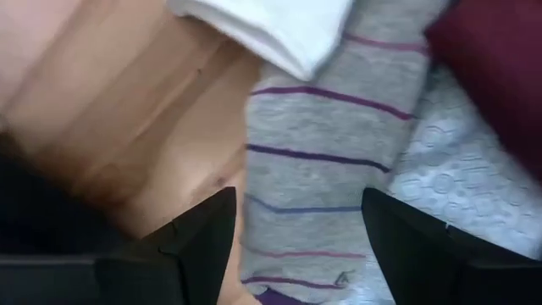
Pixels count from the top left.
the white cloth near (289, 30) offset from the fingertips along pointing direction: 0.007 m
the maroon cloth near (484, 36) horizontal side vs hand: right
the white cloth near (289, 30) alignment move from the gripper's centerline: left: 0.005 m, up: 0.064 m
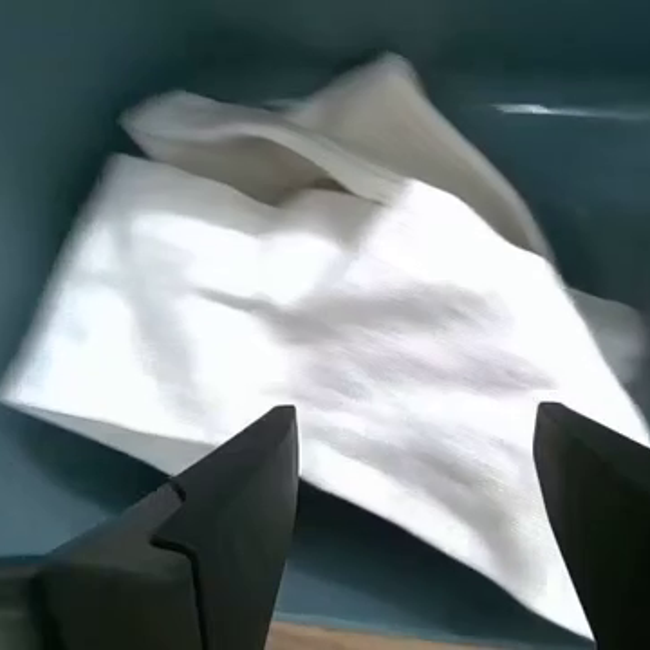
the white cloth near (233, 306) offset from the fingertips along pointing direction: 0.060 m
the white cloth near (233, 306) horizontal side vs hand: left
